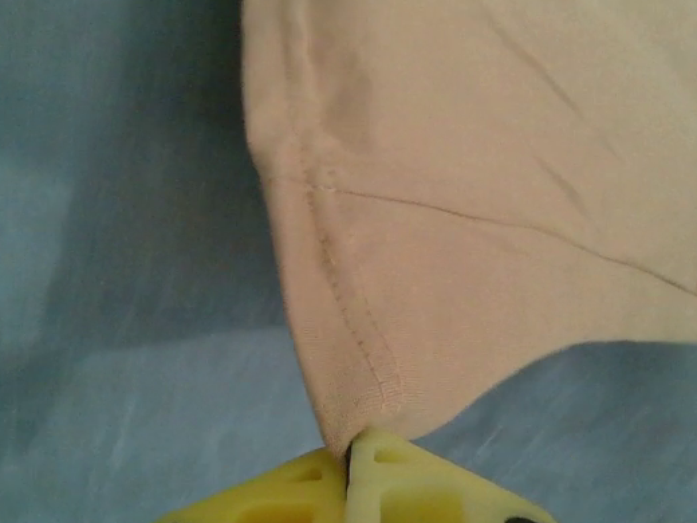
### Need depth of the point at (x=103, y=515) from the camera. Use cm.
18.1 cm

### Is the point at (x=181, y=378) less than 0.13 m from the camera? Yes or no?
no

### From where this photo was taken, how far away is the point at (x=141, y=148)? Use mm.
198 mm

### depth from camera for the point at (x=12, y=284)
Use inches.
6.6 in

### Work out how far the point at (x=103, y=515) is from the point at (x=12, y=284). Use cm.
8.6 cm

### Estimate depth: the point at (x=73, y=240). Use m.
0.181 m

